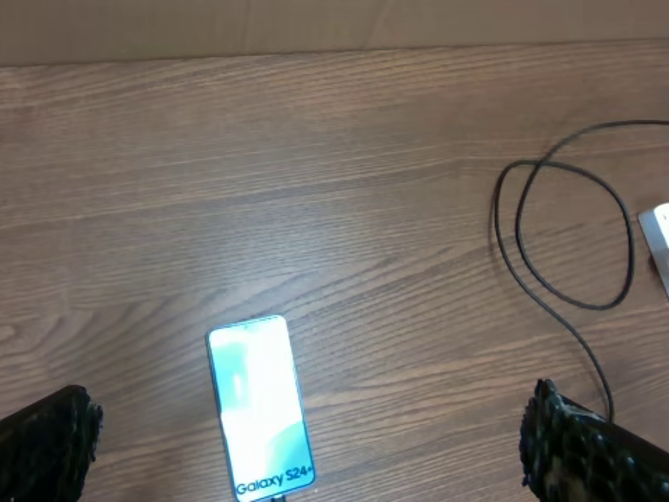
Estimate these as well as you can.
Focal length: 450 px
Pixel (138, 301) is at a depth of 417 mm.
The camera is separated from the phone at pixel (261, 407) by 419 mm.
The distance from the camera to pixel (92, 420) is 95 mm.
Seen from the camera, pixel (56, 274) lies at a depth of 403 mm.
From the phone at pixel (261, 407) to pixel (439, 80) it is 444 mm.
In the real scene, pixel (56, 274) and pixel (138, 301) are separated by 77 mm, point to point.
